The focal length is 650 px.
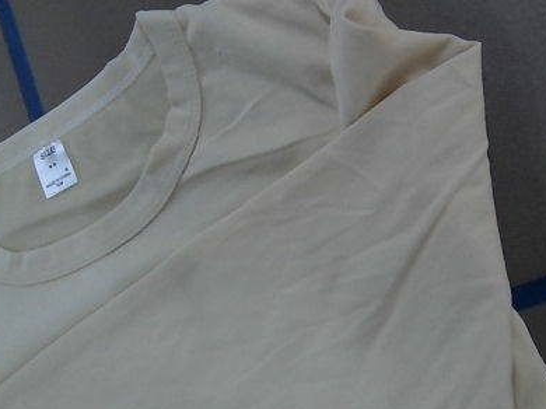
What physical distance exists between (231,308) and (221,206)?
0.158ft

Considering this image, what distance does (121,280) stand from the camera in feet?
1.073

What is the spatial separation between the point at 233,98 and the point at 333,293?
0.339ft

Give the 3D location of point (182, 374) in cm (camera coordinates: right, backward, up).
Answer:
(-4.3, -30.5, -8.0)

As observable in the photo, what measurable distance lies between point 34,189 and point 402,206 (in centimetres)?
20.2

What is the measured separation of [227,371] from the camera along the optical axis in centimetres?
29.4

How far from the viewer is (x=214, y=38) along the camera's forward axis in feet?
1.016

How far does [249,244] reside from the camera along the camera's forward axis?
296 mm

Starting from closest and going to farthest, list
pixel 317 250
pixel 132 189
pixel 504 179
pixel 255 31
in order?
pixel 504 179
pixel 317 250
pixel 255 31
pixel 132 189

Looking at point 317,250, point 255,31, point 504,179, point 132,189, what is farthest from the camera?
point 132,189

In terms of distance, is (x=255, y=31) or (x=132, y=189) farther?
(x=132, y=189)

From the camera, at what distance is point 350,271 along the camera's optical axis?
27.1cm

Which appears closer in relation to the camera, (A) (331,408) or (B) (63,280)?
(A) (331,408)

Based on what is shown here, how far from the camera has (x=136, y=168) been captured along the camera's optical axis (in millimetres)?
328

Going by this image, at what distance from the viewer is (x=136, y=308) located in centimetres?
32.0

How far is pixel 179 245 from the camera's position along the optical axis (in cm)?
31.5

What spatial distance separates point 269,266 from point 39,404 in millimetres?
149

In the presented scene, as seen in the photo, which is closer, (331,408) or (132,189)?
(331,408)

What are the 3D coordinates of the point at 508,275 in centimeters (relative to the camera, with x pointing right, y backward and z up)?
(9.6, -25.6, -2.9)

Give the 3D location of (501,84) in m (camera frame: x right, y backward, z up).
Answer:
(0.094, -0.263, 0.049)

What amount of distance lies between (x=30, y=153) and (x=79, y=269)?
69 mm

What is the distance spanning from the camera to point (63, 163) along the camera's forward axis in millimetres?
346

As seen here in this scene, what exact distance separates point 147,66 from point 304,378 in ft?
0.560
